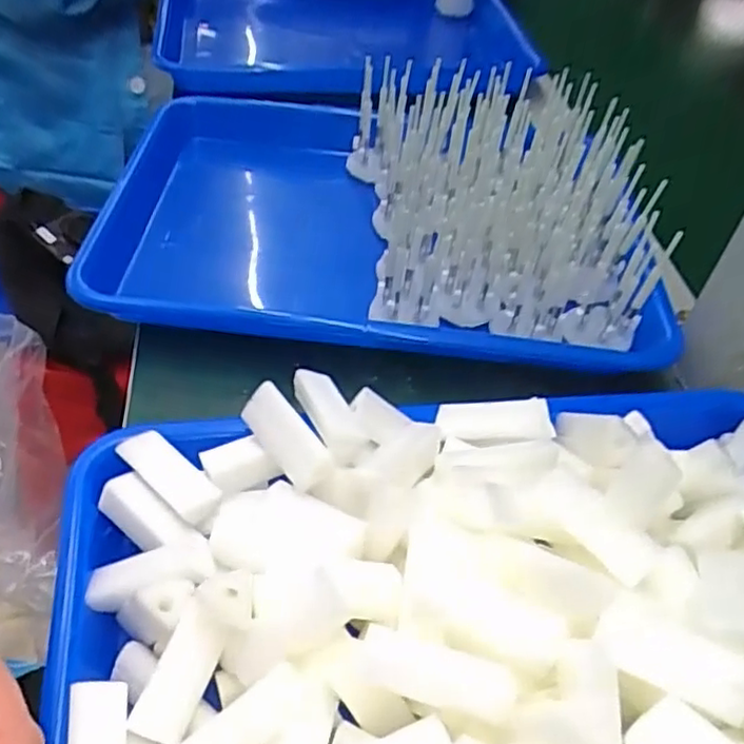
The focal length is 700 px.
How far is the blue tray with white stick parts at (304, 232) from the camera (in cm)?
44.5
